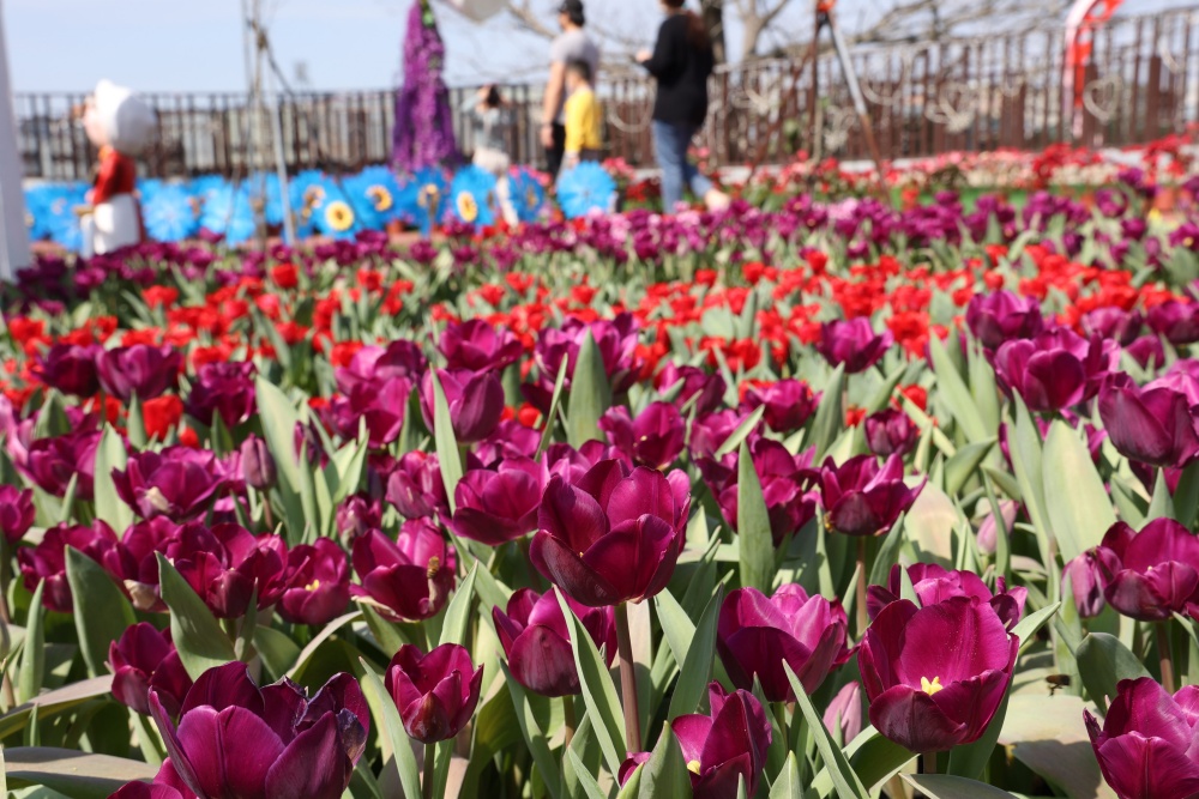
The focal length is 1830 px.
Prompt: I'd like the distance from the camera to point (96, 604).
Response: 110.6 cm.

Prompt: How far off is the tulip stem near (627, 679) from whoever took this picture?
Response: 85.2 cm.

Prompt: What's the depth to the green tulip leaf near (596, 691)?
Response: 87.1 cm.

